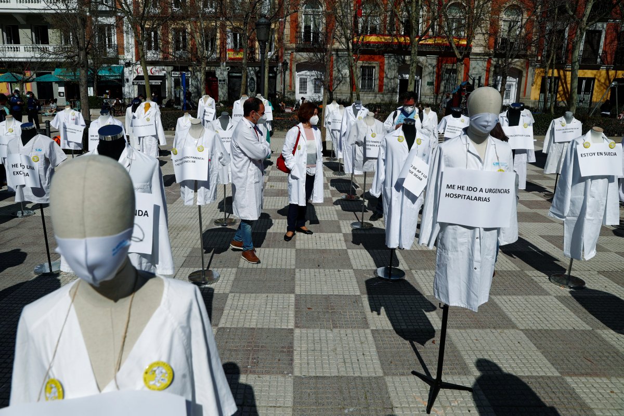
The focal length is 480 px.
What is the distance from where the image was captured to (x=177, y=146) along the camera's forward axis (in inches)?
289

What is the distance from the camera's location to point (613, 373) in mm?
4098

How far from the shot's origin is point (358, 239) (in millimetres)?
7715

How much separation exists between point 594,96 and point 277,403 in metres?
43.0

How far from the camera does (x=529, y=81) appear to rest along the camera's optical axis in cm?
3819

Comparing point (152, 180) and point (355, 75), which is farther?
point (355, 75)

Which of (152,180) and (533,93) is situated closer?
(152,180)

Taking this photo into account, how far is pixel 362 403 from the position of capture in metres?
3.64

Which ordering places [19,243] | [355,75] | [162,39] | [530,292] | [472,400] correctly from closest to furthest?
[472,400] → [530,292] → [19,243] → [355,75] → [162,39]

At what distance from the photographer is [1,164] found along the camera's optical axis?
10.3 m

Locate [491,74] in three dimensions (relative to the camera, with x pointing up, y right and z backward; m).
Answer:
(10.31, 13.85, -37.03)

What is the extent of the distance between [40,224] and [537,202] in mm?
9888

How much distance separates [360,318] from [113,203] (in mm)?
4018

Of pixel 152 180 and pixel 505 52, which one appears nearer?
pixel 152 180

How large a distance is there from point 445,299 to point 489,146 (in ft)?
3.84

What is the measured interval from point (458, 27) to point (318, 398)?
25028 millimetres

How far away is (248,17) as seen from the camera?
72.5 ft

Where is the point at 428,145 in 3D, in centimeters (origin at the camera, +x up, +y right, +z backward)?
(79, 147, -605)

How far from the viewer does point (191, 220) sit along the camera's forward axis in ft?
28.6

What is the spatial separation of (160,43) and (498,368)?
37.1m

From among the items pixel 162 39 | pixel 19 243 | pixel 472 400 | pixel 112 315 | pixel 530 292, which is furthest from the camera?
pixel 162 39

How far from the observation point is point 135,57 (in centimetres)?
3862

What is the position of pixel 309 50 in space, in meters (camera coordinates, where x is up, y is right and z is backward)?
(11.63, -0.21, -35.41)
